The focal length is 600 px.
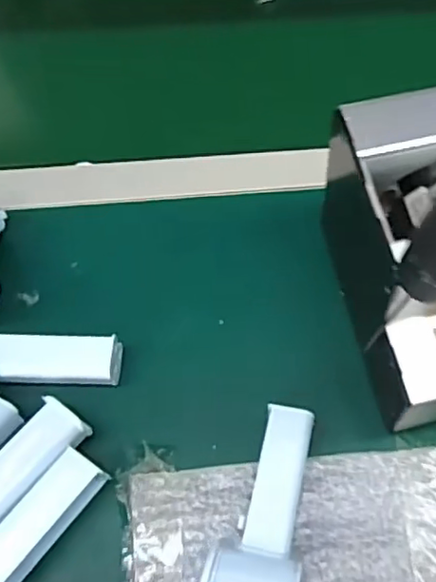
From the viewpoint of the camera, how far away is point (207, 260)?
1.645 ft

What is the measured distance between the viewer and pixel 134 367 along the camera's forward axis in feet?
1.574

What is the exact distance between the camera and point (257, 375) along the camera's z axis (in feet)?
1.505

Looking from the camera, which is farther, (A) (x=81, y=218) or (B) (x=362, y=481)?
(A) (x=81, y=218)

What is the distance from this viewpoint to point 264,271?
1.601ft

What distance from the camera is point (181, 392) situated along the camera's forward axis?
464mm

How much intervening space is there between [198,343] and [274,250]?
9.6cm

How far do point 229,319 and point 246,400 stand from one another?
69mm

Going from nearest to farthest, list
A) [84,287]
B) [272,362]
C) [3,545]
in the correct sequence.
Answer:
1. [3,545]
2. [272,362]
3. [84,287]

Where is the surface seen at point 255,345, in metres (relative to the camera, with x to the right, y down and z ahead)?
(0.031, 0.044, 0.469)

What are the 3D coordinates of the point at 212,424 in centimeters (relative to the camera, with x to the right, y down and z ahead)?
(-0.3, 10.1, 44.8)

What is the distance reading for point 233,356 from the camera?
0.469 metres

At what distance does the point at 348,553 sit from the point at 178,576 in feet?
0.376

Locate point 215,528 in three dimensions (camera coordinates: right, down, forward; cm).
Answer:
(-0.1, 16.4, 40.9)

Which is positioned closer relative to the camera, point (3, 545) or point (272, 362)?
point (3, 545)

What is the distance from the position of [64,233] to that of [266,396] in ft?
0.717

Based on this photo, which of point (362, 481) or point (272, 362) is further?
point (272, 362)

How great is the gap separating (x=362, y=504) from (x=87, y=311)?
0.863 ft

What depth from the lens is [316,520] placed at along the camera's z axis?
1.316 ft

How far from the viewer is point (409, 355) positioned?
366mm

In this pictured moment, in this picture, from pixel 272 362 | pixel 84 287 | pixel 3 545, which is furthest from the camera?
pixel 84 287

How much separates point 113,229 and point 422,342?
0.279 metres

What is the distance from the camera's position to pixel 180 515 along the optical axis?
41.5 centimetres
